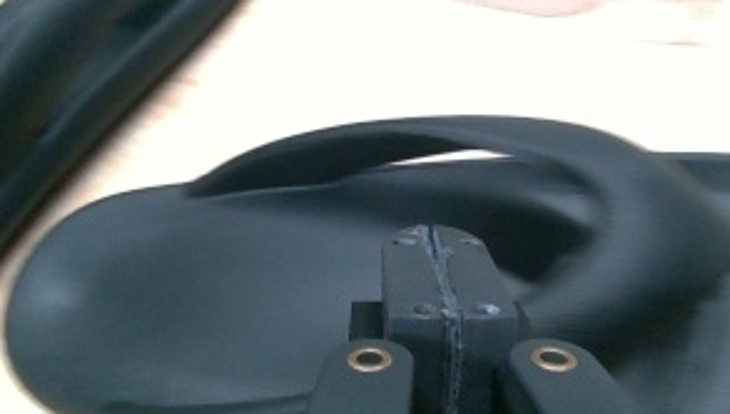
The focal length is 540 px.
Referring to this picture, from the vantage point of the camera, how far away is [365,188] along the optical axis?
0.19 m

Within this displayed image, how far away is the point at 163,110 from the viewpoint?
10.27 inches

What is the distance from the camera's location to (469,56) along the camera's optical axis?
228 millimetres

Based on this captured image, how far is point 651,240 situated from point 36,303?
0.21 metres

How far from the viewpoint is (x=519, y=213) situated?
0.550 feet

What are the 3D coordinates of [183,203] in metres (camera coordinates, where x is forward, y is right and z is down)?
(0.205, -0.067, -0.001)

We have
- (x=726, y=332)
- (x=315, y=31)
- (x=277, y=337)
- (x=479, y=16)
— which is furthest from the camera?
(x=315, y=31)

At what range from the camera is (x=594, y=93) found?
0.667ft

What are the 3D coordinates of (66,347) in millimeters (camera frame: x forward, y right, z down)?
(192, -106, 50)

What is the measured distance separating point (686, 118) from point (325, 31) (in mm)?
157

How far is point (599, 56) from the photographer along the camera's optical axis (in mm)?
211

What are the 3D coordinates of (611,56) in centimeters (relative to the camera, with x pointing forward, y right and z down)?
(20.9, 9.5, -5.8)

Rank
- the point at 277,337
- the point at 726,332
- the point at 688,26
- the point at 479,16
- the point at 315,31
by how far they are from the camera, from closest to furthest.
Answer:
the point at 726,332 → the point at 277,337 → the point at 688,26 → the point at 479,16 → the point at 315,31

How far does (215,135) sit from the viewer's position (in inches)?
9.60

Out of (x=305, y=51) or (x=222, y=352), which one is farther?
(x=305, y=51)

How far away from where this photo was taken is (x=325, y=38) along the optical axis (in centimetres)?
25.5

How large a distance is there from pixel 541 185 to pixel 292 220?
0.08m

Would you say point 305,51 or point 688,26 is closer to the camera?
point 688,26

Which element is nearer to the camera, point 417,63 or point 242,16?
point 417,63

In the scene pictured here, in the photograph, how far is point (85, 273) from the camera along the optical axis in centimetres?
20.1

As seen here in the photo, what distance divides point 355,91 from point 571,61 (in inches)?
3.48

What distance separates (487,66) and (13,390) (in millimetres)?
226

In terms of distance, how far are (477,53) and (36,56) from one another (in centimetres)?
17.5
